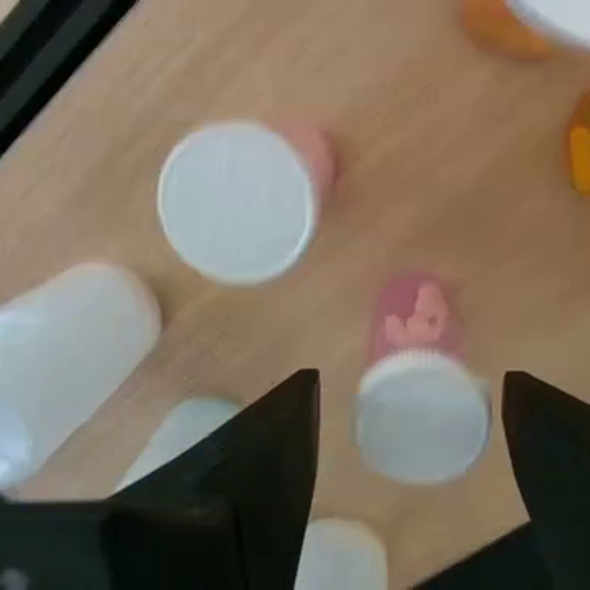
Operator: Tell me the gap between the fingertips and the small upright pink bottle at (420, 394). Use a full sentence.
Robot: The distance separating the small upright pink bottle at (420, 394) from the fingertips is 0.9cm.
